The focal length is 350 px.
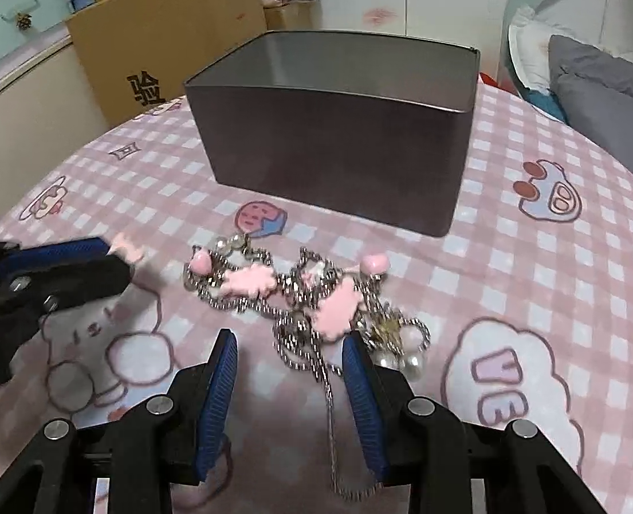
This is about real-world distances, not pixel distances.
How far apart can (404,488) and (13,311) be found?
0.139 m

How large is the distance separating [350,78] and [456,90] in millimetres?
46

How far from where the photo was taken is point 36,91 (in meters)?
0.624

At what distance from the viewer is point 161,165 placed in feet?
0.748

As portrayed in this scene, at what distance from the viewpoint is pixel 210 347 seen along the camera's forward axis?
0.138m

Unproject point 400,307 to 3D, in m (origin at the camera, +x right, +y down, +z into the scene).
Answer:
(0.035, 0.021, 0.143)

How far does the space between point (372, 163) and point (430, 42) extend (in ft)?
0.328

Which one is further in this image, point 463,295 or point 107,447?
point 463,295

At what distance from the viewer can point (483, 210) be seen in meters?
0.174

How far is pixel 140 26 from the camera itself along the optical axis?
0.610 m

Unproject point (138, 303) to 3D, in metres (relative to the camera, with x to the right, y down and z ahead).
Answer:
(-0.085, 0.023, 0.154)

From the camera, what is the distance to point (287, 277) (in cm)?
15.5

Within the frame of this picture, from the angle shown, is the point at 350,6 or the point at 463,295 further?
the point at 350,6

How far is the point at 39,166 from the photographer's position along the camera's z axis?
0.702 metres

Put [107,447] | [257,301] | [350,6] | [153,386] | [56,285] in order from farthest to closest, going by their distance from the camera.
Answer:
[350,6] > [257,301] > [153,386] > [56,285] > [107,447]

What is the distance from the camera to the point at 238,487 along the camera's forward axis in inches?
4.00

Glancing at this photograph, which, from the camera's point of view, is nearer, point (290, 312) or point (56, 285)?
point (56, 285)

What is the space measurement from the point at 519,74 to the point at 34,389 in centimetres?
125.1

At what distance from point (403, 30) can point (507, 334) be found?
4.371 feet

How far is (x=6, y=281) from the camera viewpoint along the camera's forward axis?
0.085 meters

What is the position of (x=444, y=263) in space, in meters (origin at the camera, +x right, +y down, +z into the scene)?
(0.059, 0.003, 0.155)

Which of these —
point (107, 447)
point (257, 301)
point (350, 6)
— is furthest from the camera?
point (350, 6)
